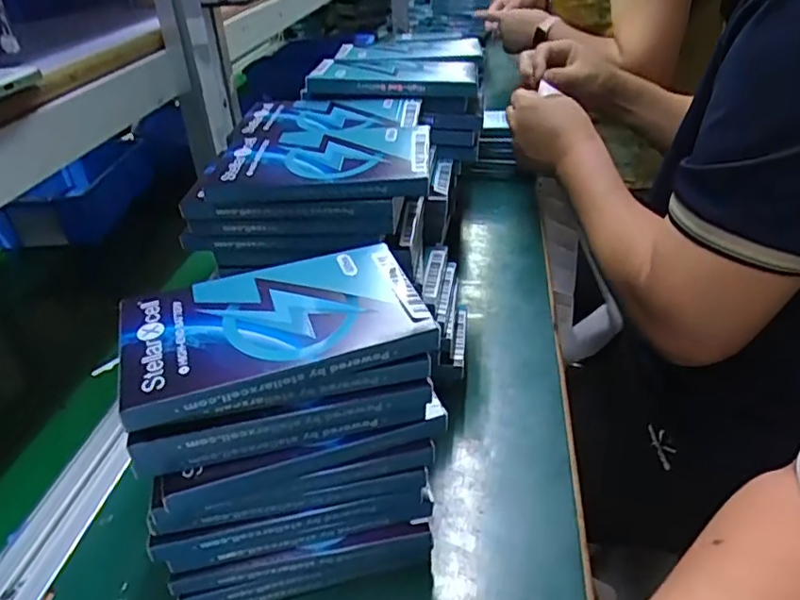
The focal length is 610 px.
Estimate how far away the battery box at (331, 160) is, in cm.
38.6
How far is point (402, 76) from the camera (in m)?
0.484
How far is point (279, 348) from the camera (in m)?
0.271
